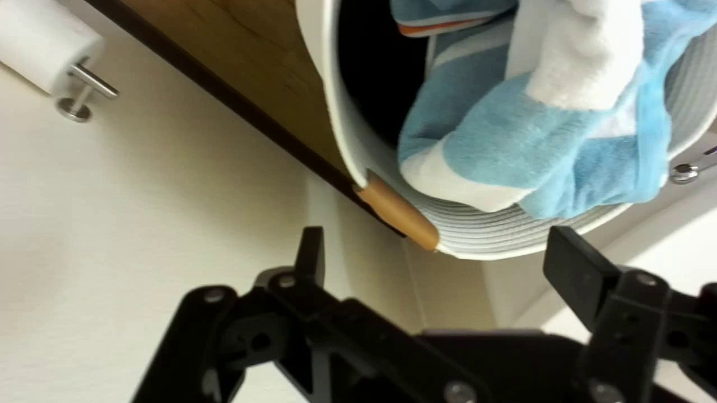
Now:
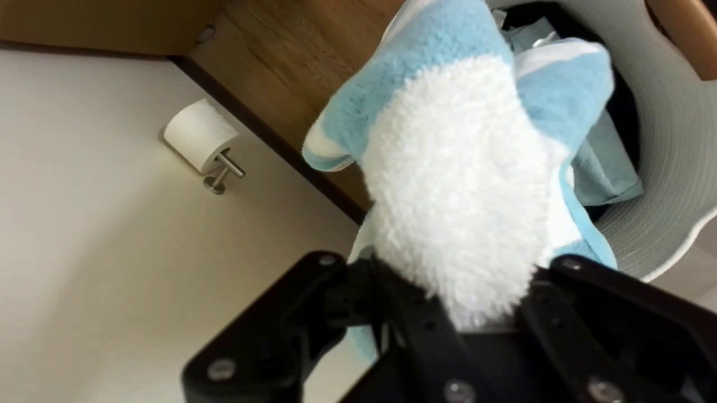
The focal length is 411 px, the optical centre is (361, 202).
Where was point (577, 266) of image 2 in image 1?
on the gripper
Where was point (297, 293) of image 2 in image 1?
on the gripper
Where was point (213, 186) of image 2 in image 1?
[72, 111]
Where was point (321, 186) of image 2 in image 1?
[217, 94]
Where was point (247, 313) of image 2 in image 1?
on the gripper
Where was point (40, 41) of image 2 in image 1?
out of view
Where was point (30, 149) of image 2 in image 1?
out of view
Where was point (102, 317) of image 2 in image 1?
out of view
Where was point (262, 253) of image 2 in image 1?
[158, 194]
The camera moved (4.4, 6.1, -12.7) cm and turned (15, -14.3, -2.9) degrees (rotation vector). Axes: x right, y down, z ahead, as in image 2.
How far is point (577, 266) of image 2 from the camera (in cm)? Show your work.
Match in image 1: it moves with the camera, so can't triangulate
Estimated depth ~ 12.3 cm
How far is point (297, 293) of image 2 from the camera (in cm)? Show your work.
Match in image 1: it moves with the camera, so can't triangulate
Estimated depth ~ 10.8 cm
